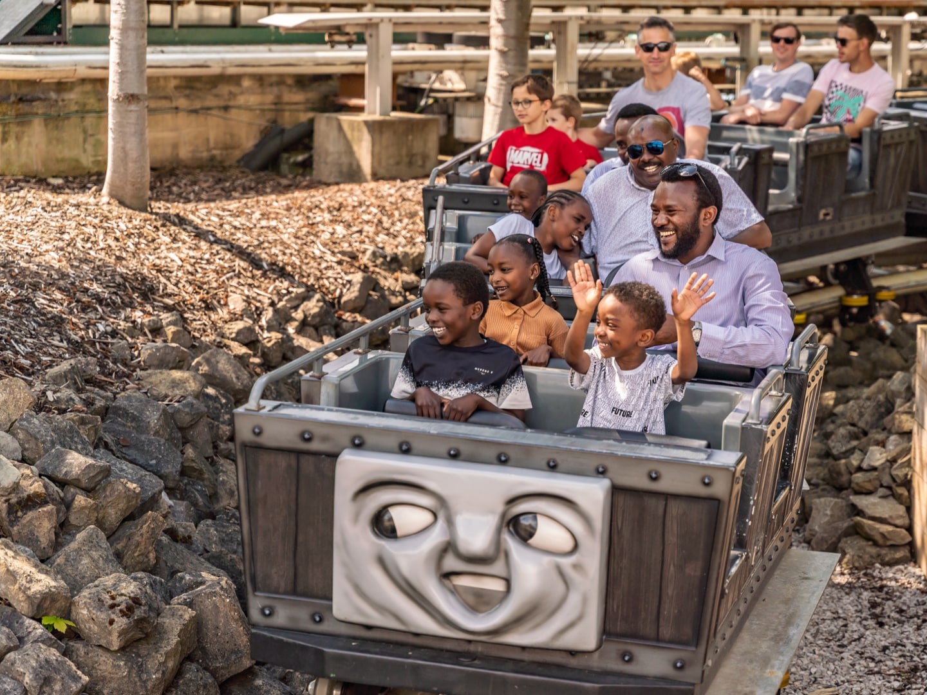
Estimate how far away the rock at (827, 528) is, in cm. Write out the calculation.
Edges: (829, 497), (829, 551)
Actual size ~ 30.7 cm
Size in the image = 551 - 497 = 54 px
Focal length ~ 1380 px
Distance from the camera = focal length * actual size / size in the image = 1380 * 30.7 / 54 = 784.6 cm
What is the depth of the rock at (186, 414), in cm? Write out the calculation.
Edges: (173, 420), (203, 404)
Actual size ~ 16.0 cm
Size in the image = sqrt((203 - 173)**2 + (420 - 404)**2) = 34 px
Distance from the camera = focal length * actual size / size in the image = 1380 * 16.0 / 34 = 649.4 cm
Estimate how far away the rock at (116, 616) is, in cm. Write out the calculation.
Edges: (78, 631), (151, 589)
Actual size ~ 28.8 cm
Size in the image = sqrt((151 - 78)**2 + (631 - 589)**2) = 84 px
Distance from the camera = focal length * actual size / size in the image = 1380 * 28.8 / 84 = 473.1 cm
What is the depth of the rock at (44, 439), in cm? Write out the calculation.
Edges: (22, 453), (90, 443)
Actual size ~ 26.8 cm
Size in the image = sqrt((90 - 22)**2 + (453 - 443)**2) = 69 px
Distance from the camera = focal length * actual size / size in the image = 1380 * 26.8 / 69 = 536.0 cm
